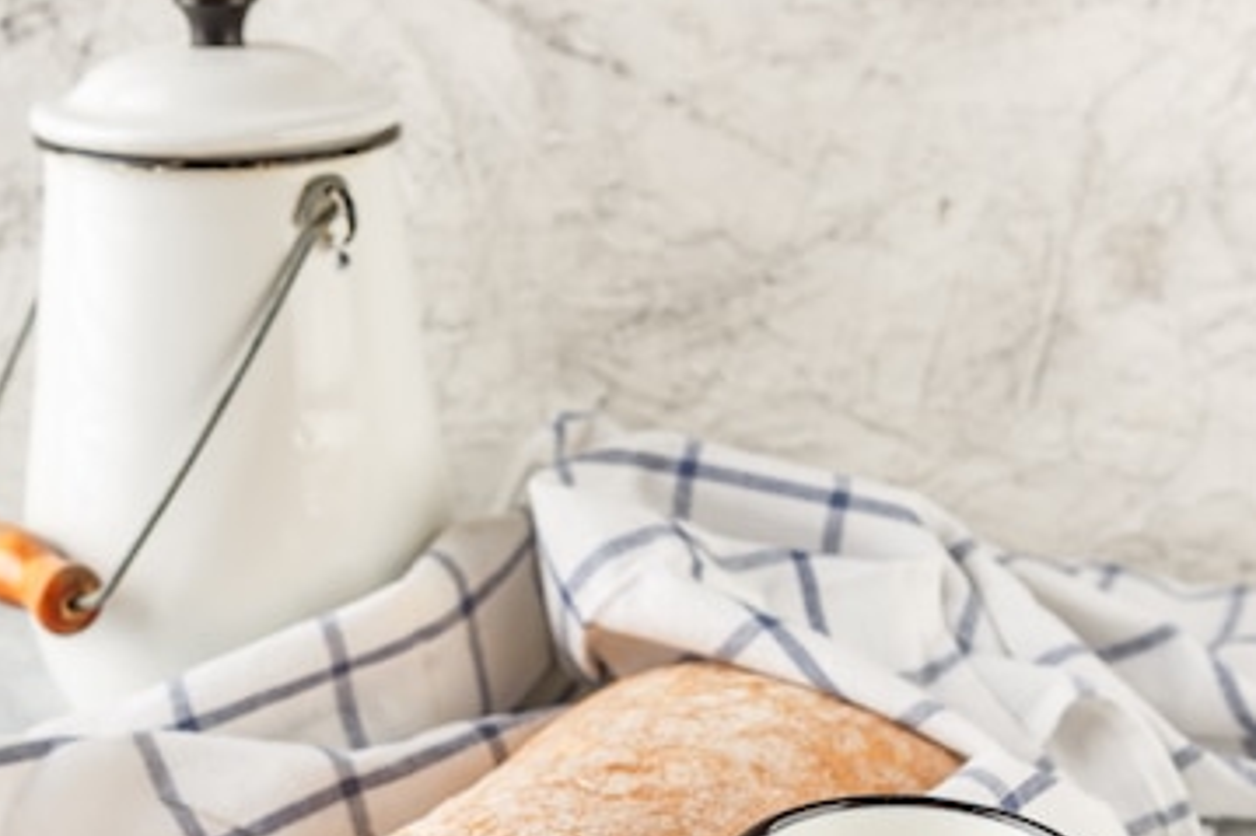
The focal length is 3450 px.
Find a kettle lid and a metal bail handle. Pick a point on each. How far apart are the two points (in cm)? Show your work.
Kettle lid: pixel (215, 99), depth ≈ 96.5 cm
Metal bail handle: pixel (33, 554), depth ≈ 100.0 cm
Gap in the image plane ≈ 13.9 cm
Depth gap = 100.0 − 96.5 = 3.5 cm
Total distance = √(gap in the image plane² + depth gap²) = √(13.9² + 3.5²) = 14.3 cm
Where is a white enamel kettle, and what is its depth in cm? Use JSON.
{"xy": [211, 365], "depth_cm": 98.3}
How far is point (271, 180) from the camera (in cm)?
97.2
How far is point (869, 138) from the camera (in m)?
1.105
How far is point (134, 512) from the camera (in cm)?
99.5
